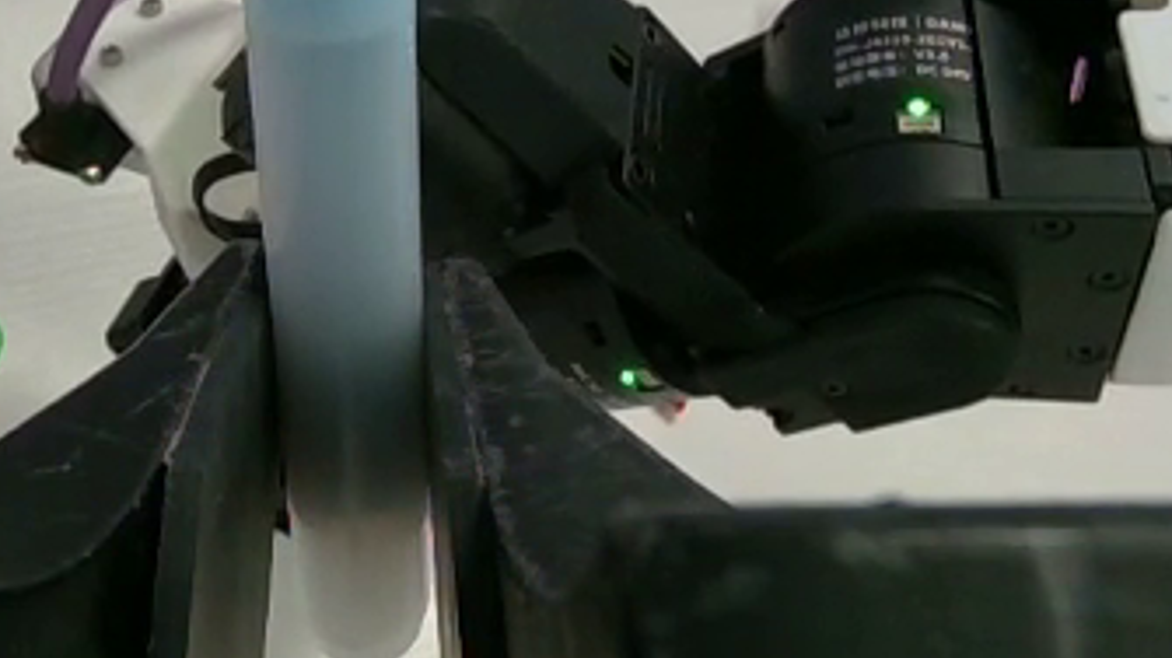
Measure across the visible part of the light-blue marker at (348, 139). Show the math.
Actual size ≈ 1.4 cm
Edges: (257, 141), (418, 138)
Apparent size = √((418 − 257)² + (141 − 138)²) = 161 px
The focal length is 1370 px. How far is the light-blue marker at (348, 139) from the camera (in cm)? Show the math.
Depth = focal length × actual size / apparent size = 1370 × 1.4 / 161 = 11.9 cm
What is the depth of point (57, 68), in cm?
32.7
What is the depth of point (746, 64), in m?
0.294
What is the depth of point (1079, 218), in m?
0.229
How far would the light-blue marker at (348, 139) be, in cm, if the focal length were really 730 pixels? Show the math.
Depth = focal length × actual size / apparent size = 730 × 1.4 / 161 = 6.3 cm
